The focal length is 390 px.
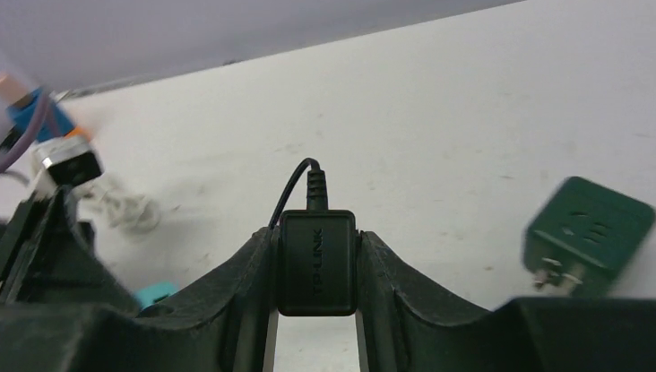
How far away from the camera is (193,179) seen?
48.5 centimetres

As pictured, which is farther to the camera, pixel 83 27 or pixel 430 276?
pixel 83 27

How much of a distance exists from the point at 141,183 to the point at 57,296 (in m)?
0.26

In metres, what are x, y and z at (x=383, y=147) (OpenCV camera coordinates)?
(0.059, -0.041, 0.415)

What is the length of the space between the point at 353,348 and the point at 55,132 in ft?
1.84

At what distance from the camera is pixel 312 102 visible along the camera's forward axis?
501 millimetres

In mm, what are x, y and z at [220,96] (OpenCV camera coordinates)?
(-161, -135, 585)

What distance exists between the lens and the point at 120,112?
2.173 feet

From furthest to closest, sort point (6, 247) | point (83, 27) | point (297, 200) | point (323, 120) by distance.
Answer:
point (83, 27) > point (323, 120) > point (297, 200) > point (6, 247)

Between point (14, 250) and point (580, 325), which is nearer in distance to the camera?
point (580, 325)

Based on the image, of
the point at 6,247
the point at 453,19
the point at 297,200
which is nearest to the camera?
the point at 6,247

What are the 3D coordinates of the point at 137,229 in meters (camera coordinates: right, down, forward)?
(-0.229, 0.052, 0.463)

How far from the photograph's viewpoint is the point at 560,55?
0.41 meters

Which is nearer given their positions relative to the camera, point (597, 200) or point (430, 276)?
point (597, 200)

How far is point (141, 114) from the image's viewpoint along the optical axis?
0.63 metres

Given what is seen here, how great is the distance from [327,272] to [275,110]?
41.9 cm

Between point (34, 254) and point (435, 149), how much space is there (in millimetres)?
351

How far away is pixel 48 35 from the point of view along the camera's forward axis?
2.291 feet

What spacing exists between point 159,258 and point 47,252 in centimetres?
14.0

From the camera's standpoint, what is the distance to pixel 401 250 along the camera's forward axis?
0.34 m

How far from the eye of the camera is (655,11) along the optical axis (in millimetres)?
409

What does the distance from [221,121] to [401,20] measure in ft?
1.00

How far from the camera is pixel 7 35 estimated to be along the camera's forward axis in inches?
27.95
